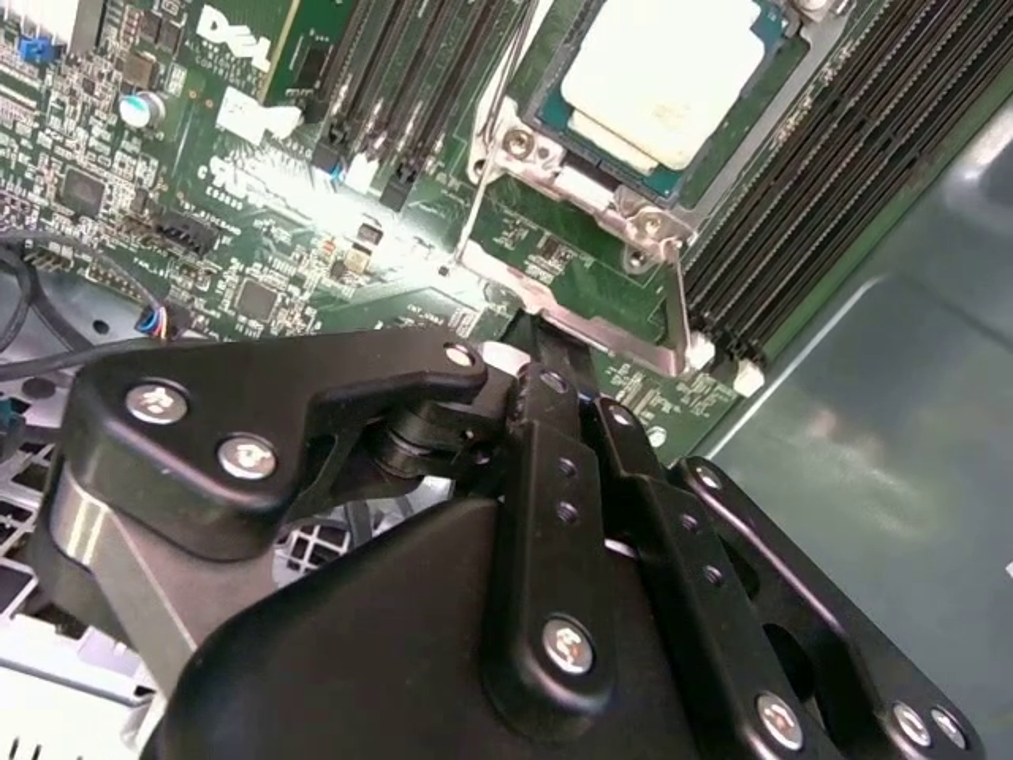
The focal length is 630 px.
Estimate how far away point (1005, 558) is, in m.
0.13
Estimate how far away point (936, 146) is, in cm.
18.0
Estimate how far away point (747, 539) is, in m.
0.11
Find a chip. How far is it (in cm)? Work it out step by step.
Pixel: (83, 193)
Edges: (63, 186), (101, 200)
Span in the image = sqrt((101 - 63)^2 + (200 - 186)^2) = 40 px
Actual span ≈ 1.2 cm
Depth = focal length * actual span / span in the image = 630 * 1.2 / 40 = 18.9 cm
